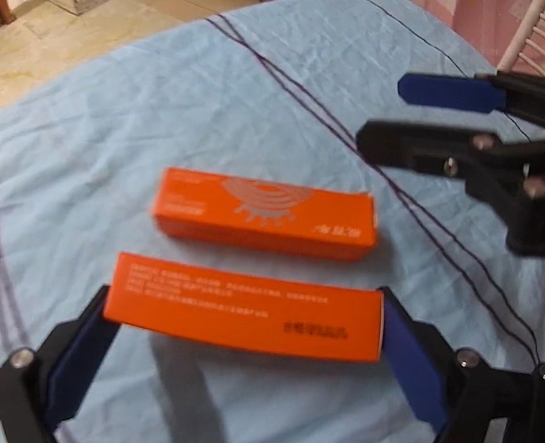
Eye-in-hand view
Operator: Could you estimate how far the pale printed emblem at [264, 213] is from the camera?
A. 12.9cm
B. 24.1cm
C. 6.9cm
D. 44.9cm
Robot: A.
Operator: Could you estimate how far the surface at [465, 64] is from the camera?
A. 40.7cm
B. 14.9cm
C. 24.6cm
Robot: C.
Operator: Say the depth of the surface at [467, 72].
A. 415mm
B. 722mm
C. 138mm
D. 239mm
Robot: D.
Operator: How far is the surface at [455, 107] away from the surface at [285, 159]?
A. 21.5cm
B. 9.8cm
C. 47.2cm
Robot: B.
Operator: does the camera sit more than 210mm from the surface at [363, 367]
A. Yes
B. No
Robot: B.
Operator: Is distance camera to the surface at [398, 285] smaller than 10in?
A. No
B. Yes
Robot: B.
